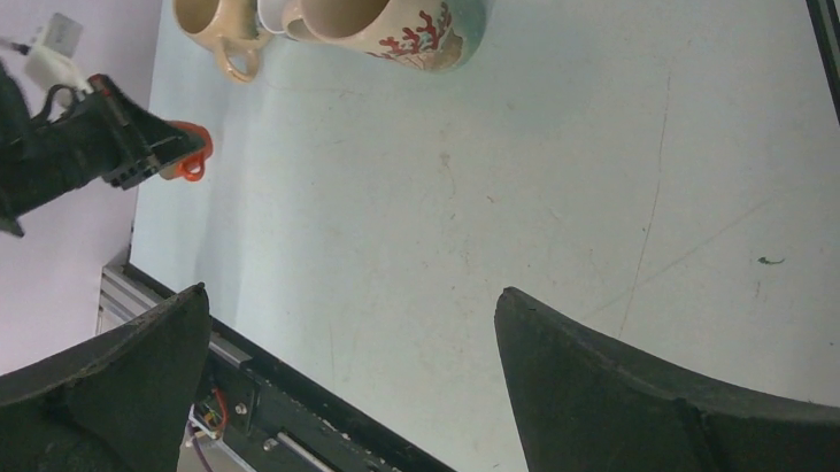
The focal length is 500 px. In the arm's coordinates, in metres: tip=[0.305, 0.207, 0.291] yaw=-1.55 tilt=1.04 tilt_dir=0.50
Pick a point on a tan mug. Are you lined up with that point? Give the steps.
Tan mug: at (398, 12)
Spot straight below the gripper: (587, 256)
Gap right in the picture ~ -0.084 m
Gap up in the picture ~ 0.161 m
Picture right, in the arm's axes = (cos(yaw), sin(yaw)) = (cos(-1.55), sin(-1.55)) = (0.021, -1.000)
Picture up, in the arm's axes = (-sin(yaw), cos(yaw)) = (1.000, 0.021)
Move = gap right * picture right + gap up * picture up = -0.084 * (0.021, -1.000) + 0.161 * (1.000, 0.021) = (0.159, 0.087) m
Goal = tip + move = (0.305, 0.207) + (0.159, 0.087) = (0.464, 0.294) m
Length of the move = sqrt(0.159**2 + 0.087**2) = 0.181 m
Lined up (within 0.02 m)? 0.181 >= 0.02, so no
